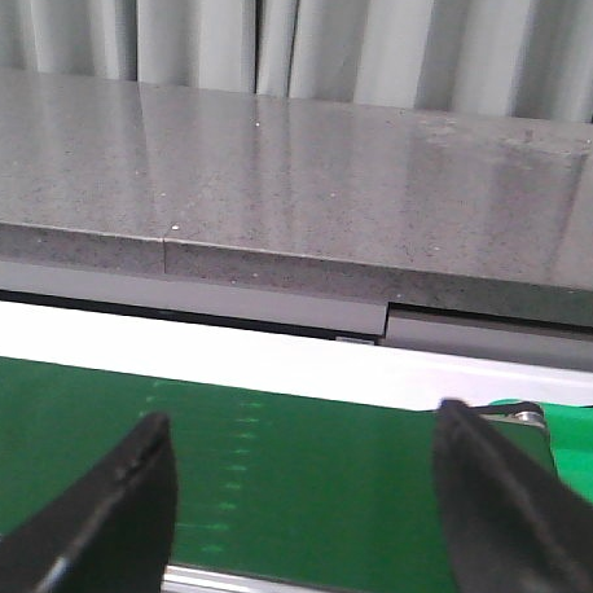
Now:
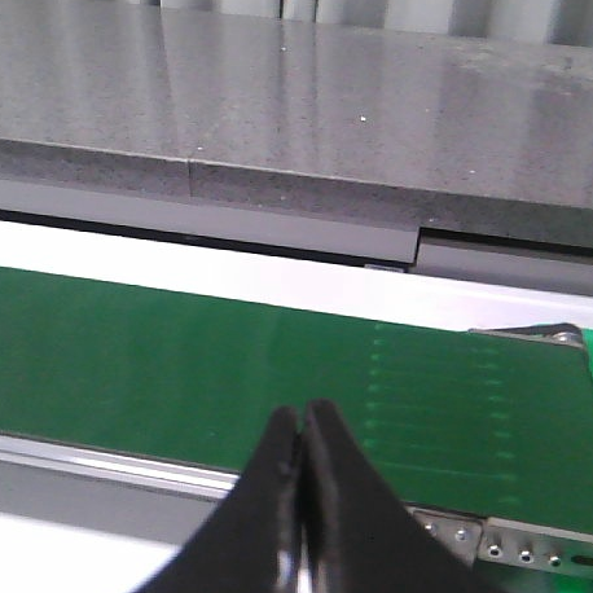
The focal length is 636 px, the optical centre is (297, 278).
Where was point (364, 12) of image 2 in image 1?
[335, 86]
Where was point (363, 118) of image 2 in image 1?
[333, 194]
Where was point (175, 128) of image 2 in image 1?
[151, 207]
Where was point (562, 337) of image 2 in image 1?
[524, 416]
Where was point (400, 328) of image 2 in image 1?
[368, 409]
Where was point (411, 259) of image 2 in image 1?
[380, 332]
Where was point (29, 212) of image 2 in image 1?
[4, 290]
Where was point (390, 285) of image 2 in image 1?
[361, 358]
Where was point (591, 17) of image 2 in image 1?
[549, 91]
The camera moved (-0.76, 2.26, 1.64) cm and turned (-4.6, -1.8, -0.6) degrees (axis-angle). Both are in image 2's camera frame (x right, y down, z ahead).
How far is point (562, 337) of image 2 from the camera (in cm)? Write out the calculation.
Match in image 1: (524, 416)
Lens distortion: small
Corrected for the turn = (524, 416) rotated by (4.6, 1.8, 0.6) degrees = (542, 367)
Shift in y = 367 - 337 = 30 px
Pixels from centre = 367 - 278 = 89 px
Depth = (focal length * move down - pixels from centre * move ahead) / shift = (636 * 2.26 - 89 * 1.64) / 30 = (1437.36 - 145.96) / 30 = 1291.4 / 30 = 43.0 cm
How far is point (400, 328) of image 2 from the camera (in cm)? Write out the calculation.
Match in image 1: (368, 409)
Lens distortion: small
Corrected for the turn = (368, 409) rotated by (4.6, 1.8, 0.6) degrees = (386, 358)
Shift in y = 358 - 328 = 30 px
Pixels from centre = 358 - 278 = 80 px
Depth = (focal length * move down - pixels from centre * move ahead) / shift = (636 * 2.26 - 80 * 1.64) / 30 = (1437.36 - 131.2) / 30 = 1306.16 / 30 = 43.5 cm
